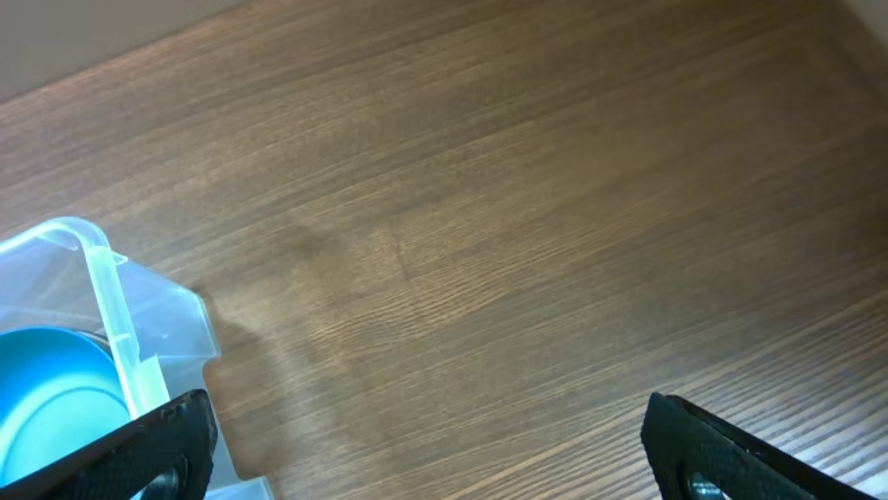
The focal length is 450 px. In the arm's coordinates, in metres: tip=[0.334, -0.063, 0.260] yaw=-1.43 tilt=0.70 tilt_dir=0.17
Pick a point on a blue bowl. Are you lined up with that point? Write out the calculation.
Blue bowl: pixel (49, 403)
Going straight down, the gripper lands at: (450, 384)
Error right in the picture ≈ -0.303 m
Error up in the picture ≈ -0.016 m
Picture right, in the arm's axes = (cos(yaw), sin(yaw)) = (cos(-1.43), sin(-1.43)) = (0.140, -0.990)
Picture up, in the arm's axes = (-sin(yaw), cos(yaw)) = (0.990, 0.140)
Move = error right × picture right + error up × picture up = -0.303 × (0.140, -0.990) + (-0.016) × (0.990, 0.140) = (-0.058, 0.298) m
Goal = tip + move = (0.334, -0.063) + (-0.058, 0.298) = (0.276, 0.235) m
Length of the move = √((-0.058)² + 0.298²) = 0.304 m
Lined up (within 0.02 m)? 0.304 ≥ 0.02, so no
